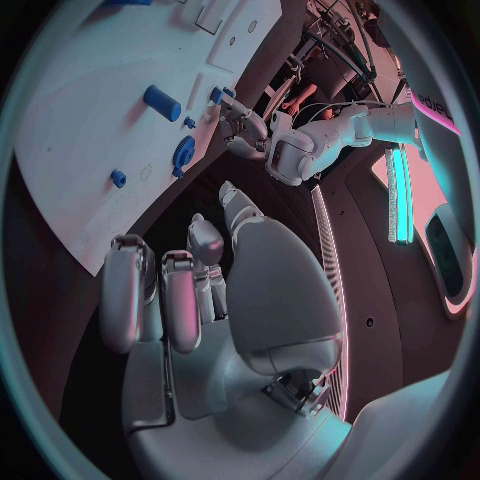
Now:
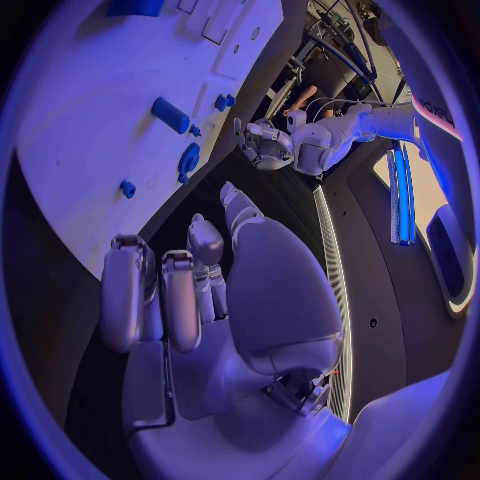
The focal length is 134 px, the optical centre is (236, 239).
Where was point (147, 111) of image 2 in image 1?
[139, 99]
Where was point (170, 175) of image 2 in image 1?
[164, 168]
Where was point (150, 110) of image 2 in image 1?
[142, 98]
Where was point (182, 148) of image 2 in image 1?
[176, 140]
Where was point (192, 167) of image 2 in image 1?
[187, 160]
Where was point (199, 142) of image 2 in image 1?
[194, 135]
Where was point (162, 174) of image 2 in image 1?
[156, 166]
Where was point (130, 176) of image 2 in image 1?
[121, 165]
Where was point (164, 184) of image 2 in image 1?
[158, 177]
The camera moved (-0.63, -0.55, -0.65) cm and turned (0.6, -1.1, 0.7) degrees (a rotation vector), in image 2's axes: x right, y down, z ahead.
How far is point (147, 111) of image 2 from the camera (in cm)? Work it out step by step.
Match in image 1: (139, 99)
Lens distortion: too large to triangulate
Depth ≈ 8.7 cm
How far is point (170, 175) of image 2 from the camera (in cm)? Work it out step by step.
Match in image 1: (164, 168)
Lens distortion: too large to triangulate
Depth ≈ 23.1 cm
